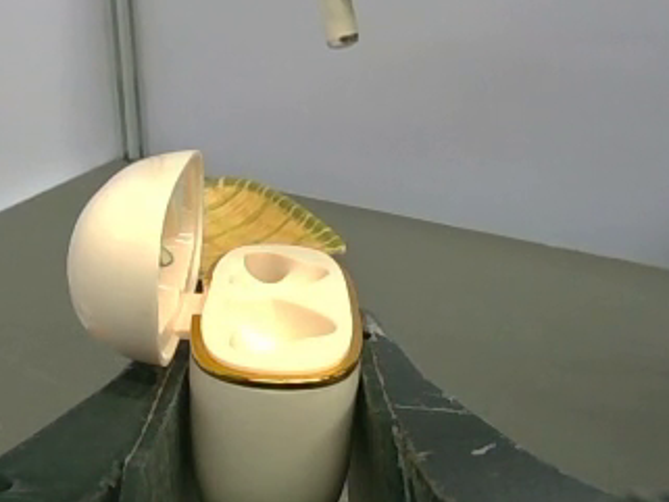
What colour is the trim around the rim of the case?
The trim around the rim is gold.
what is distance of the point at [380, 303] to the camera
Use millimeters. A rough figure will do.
Roughly 687 mm.
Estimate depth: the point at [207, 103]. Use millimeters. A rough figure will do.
Roughly 986 mm.
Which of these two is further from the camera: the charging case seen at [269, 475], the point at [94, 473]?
The charging case seen at [269, 475].
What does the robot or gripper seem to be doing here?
Handling an earbud charging case
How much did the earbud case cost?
I can't tell the price of the case from this photo.
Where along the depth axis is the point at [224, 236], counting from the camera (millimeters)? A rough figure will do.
Roughly 780 mm.
